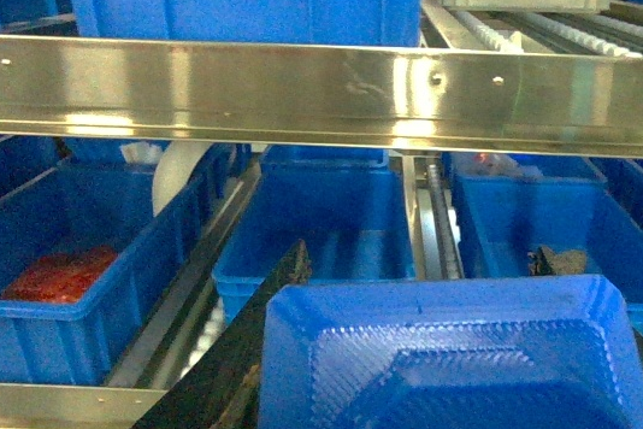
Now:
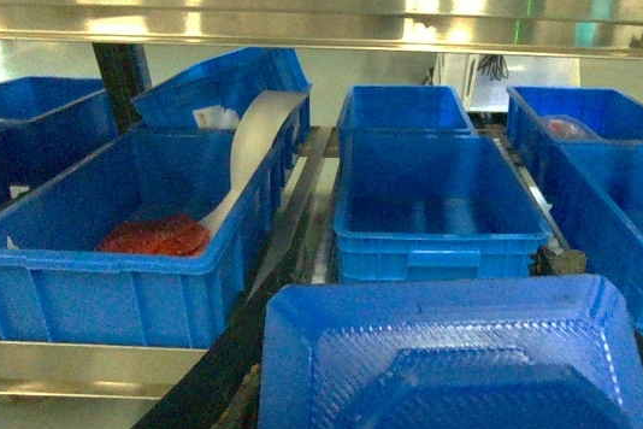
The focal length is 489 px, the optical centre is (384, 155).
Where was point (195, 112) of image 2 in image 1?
[122, 148]
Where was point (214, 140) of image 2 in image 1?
[137, 175]
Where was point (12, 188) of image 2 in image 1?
out of view
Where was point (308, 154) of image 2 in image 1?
[245, 180]
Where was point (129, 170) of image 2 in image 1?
[54, 204]
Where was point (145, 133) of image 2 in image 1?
[72, 168]
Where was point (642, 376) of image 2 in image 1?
on the gripper
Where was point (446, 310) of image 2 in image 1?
moved
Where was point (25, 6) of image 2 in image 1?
out of view
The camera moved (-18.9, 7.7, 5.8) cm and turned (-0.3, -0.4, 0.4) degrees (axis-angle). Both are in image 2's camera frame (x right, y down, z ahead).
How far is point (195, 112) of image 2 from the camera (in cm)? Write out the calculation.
In image 1: (122, 148)
Lens distortion: small
With the camera's turn undone = (122, 148) rotated by (0.3, 0.4, -0.4) degrees = (126, 147)
Shift in x = 126 - 195 = -69 px
Pixels from centre = 126 - 384 = -258 px
Depth = (focal length * move right - pixels from centre * move ahead) / shift = (489 * (-18.9) - (-258) * 5.8) / (-69) = (-9242.1 - (-1496.4)) / (-69) = -7745.7 / (-69) = 112.3 cm
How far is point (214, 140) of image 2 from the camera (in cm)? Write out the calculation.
In image 1: (137, 175)
Lens distortion: small
With the camera's turn undone = (137, 175) rotated by (0.3, 0.4, -0.4) degrees = (141, 174)
Shift in x = 141 - 214 = -73 px
Pixels from centre = 141 - 384 = -243 px
Depth = (focal length * move right - pixels from centre * move ahead) / shift = (489 * (-18.9) - (-243) * 5.8) / (-73) = (-9242.1 - (-1409.4)) / (-73) = -7832.7 / (-73) = 107.3 cm
